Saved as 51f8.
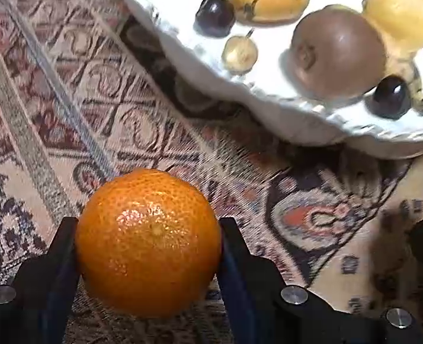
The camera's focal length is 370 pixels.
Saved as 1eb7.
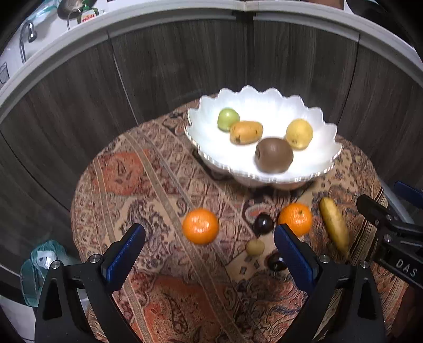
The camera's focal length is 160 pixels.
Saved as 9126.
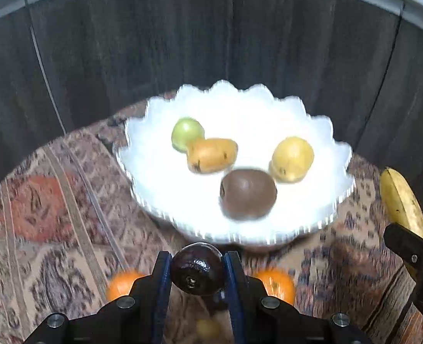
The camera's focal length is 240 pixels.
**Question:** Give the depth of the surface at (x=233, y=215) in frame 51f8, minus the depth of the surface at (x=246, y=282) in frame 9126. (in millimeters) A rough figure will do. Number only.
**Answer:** 94

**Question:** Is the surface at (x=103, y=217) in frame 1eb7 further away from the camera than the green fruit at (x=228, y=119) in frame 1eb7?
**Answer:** no

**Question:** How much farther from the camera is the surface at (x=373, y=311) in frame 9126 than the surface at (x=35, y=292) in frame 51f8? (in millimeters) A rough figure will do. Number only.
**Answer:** 108

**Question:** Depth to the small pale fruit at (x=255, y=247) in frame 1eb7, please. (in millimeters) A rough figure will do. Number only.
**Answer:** 176

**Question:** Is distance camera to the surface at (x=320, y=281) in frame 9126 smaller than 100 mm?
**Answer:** no

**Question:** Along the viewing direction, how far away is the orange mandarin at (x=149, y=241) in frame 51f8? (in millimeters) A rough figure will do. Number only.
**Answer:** 93

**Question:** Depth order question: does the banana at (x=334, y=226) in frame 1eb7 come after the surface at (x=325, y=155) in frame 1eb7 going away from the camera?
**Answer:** no

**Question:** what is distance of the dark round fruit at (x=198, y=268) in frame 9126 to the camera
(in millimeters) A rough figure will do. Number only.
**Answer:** 101

